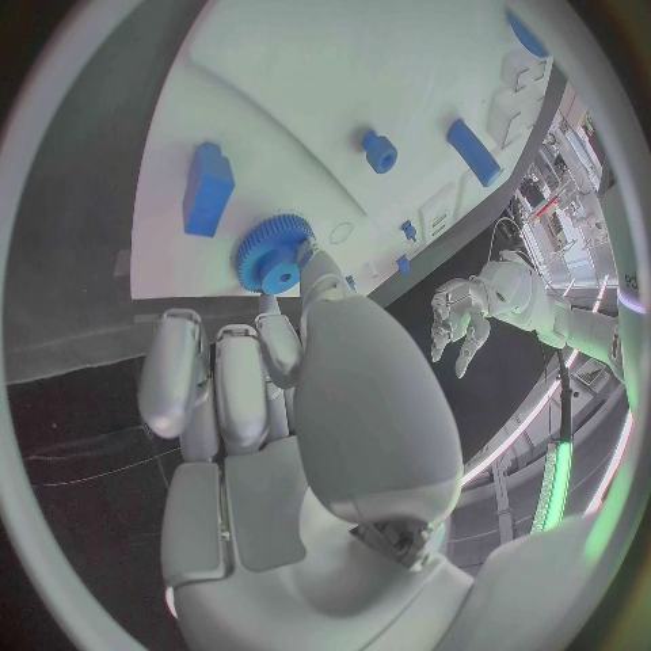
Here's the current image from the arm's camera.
depth of pixel (337, 239): 16.0 cm
the round blue toothed gear seen at (277, 257) depth (from camera): 10.9 cm
pixel (380, 238)-pixel (270, 263) closer to camera: Pixel (270, 263)
depth to pixel (160, 265): 8.2 cm
pixel (385, 270) depth from viewpoint: 31.5 cm
pixel (381, 233) depth estimate: 19.3 cm
camera depth of pixel (381, 243): 21.3 cm
